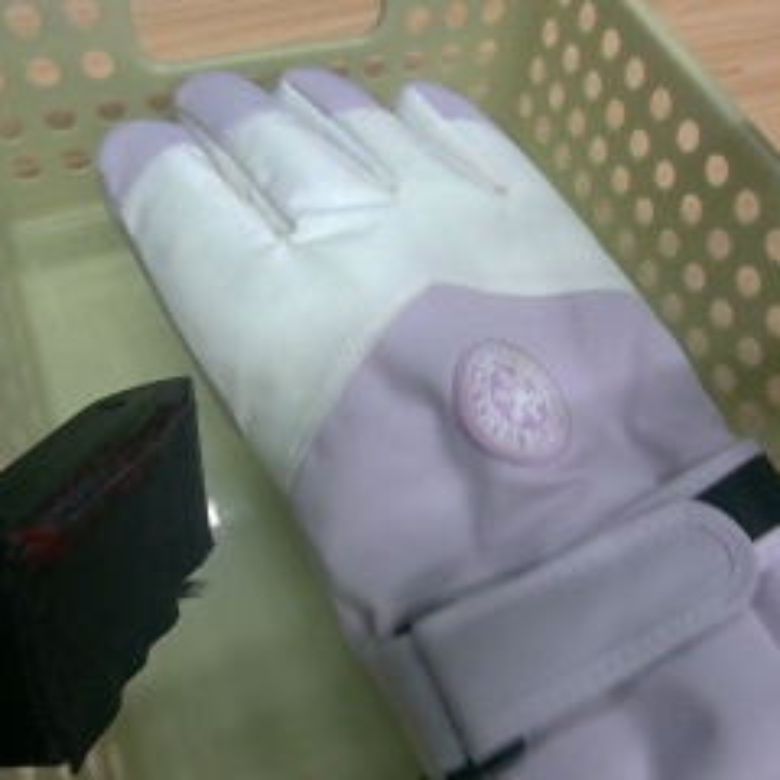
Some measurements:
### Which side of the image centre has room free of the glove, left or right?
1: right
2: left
2

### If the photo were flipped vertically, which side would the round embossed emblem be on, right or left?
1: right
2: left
1

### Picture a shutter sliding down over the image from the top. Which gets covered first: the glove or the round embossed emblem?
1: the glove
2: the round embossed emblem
2

